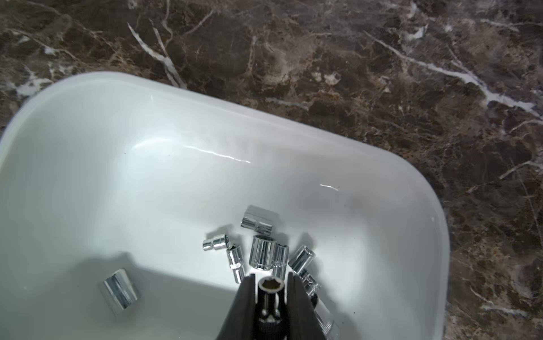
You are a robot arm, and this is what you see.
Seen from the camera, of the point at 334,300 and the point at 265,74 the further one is the point at 265,74.
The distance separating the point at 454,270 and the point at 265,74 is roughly 25 cm.
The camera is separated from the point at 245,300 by 7 cm.
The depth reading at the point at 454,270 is 18 cm.
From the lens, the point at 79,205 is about 14 cm away.
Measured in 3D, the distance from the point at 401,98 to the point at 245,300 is 22 cm.
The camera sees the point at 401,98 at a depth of 19 cm.
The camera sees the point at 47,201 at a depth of 12 cm.
